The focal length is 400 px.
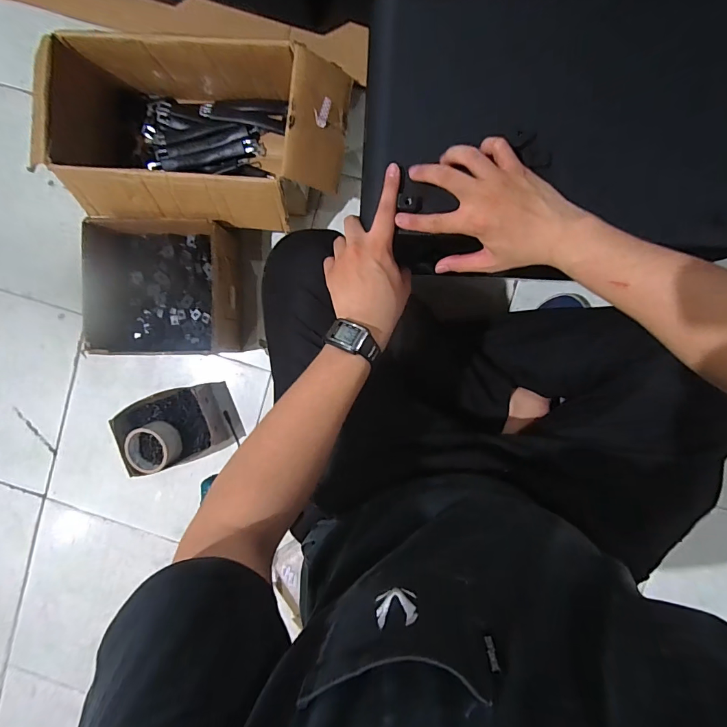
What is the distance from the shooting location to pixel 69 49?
0.631 metres

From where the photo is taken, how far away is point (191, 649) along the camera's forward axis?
216 mm

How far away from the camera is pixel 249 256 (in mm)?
771

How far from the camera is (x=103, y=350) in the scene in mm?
679

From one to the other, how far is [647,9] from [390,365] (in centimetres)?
52.0

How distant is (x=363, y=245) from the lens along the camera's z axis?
1.382 ft

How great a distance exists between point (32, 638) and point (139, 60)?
3.889ft

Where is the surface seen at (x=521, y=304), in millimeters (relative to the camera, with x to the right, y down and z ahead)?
(292, -108, 730)

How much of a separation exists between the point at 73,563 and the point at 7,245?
695 mm

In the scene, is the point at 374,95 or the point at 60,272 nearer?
the point at 374,95

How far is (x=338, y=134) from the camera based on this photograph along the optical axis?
631mm

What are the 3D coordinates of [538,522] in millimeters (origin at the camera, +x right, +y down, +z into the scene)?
(167, 152, 378)

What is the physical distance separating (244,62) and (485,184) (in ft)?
1.689

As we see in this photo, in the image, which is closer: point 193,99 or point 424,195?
point 424,195

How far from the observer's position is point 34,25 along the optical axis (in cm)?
77.4

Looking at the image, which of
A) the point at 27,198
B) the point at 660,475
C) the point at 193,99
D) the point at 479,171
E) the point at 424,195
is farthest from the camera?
the point at 27,198

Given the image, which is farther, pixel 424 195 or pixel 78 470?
pixel 78 470

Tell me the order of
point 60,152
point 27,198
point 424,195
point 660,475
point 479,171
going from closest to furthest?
1. point 479,171
2. point 424,195
3. point 660,475
4. point 60,152
5. point 27,198

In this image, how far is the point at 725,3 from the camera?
0.411 meters

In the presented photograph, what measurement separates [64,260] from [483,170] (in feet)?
2.857

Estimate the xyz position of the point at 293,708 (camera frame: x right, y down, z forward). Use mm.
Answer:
(-33, 164, 188)

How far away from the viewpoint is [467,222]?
1.298 feet

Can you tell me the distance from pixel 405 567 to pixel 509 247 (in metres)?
0.306
